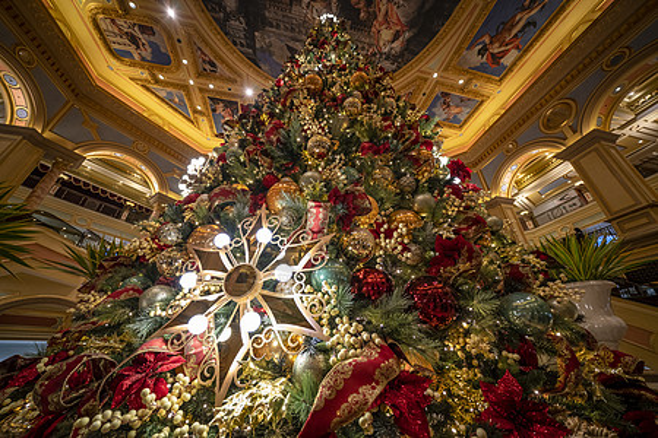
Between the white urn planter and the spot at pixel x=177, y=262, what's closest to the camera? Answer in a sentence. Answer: Of the white urn planter and the spot at pixel x=177, y=262, the lower depth value goes to the spot at pixel x=177, y=262.
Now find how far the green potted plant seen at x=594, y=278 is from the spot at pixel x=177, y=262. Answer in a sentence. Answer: The spot at pixel x=177, y=262 and the green potted plant seen at x=594, y=278 are 3.10 m apart.
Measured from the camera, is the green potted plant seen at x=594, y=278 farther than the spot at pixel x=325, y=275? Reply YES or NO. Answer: YES
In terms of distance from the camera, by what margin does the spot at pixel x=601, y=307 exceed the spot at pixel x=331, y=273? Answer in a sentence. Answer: Measured from the camera, the spot at pixel x=601, y=307 sits behind the spot at pixel x=331, y=273 by 0.57 m.
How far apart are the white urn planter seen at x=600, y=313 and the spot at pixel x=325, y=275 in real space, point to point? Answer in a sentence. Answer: The distance of the white urn planter seen at x=600, y=313 from the spot at pixel x=325, y=275 is about 2.10 m.
